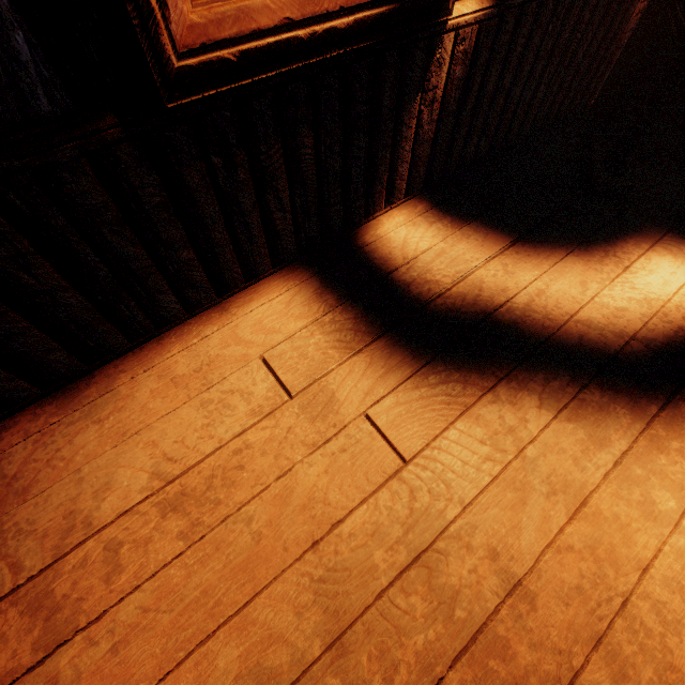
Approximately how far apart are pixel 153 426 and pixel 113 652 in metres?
0.68

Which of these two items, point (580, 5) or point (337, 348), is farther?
point (580, 5)

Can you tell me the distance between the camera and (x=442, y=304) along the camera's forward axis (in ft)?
5.54

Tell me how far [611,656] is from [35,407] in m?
2.19

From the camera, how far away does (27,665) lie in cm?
99

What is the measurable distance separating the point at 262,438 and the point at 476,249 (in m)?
1.47

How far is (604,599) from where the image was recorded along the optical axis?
107cm

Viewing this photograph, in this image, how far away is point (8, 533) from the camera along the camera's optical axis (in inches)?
46.0

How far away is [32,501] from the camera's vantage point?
48.1 inches

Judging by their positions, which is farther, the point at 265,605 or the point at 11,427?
the point at 11,427

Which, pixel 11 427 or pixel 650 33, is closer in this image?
pixel 11 427

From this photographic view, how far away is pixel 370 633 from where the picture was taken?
1030 mm

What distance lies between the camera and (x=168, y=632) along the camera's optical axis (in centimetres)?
103

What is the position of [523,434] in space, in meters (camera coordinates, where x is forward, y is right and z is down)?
(1.35, 0.71, 0.36)

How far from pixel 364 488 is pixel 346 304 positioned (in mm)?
842

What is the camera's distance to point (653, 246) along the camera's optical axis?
190 cm

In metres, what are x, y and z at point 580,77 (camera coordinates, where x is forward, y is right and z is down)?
(2.42, 1.68, -1.87)

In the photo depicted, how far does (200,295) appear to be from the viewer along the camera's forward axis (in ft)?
5.21

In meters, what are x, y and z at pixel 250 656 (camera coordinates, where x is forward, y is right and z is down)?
(1.00, -0.27, 0.92)

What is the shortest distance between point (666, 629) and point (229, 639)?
1314 mm

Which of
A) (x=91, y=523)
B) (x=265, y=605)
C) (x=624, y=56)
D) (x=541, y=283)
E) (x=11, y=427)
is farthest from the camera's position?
(x=624, y=56)

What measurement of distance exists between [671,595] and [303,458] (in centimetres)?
126

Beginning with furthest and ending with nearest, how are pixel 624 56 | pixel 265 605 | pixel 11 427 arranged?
pixel 624 56
pixel 11 427
pixel 265 605
